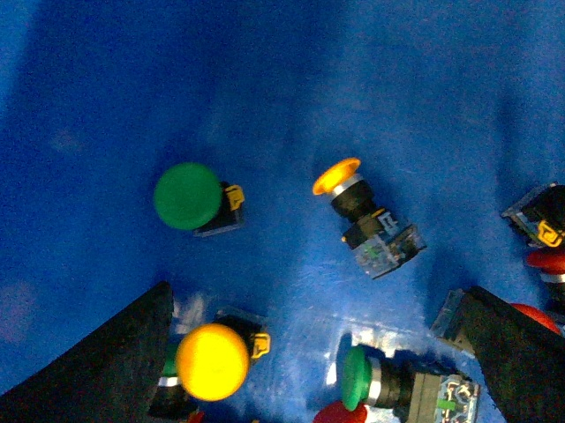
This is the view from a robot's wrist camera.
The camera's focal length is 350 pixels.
Give a pixel on a yellow button, and its distance along the optical axis in cm. Don't guess: give "absent" if it isn't shown.
Answer:
<213, 361>, 17.5 centimetres
